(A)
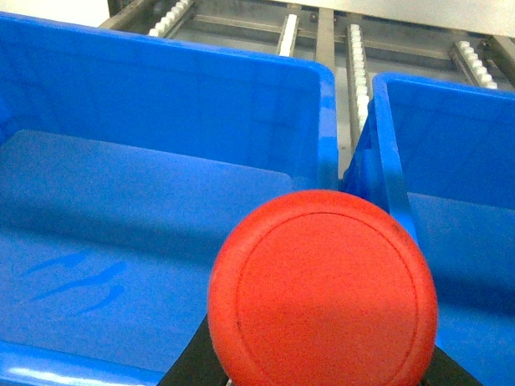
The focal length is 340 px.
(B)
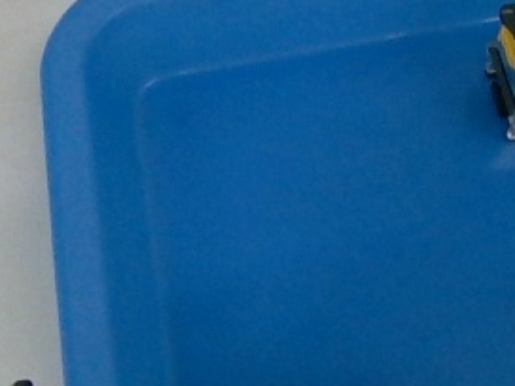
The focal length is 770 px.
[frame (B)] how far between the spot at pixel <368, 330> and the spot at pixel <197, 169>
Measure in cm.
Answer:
7.4 cm.
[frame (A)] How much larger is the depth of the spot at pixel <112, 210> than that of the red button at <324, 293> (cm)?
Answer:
33.3 cm.
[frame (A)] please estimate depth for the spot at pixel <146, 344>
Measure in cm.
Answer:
30.1 cm.
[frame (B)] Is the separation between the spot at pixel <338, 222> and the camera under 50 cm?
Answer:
Yep.
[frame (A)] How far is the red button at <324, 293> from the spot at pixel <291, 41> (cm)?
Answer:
82.3 cm.
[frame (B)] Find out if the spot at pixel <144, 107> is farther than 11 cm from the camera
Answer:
Yep.
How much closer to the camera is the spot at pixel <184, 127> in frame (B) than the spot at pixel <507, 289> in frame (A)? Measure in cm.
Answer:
12.1 cm.
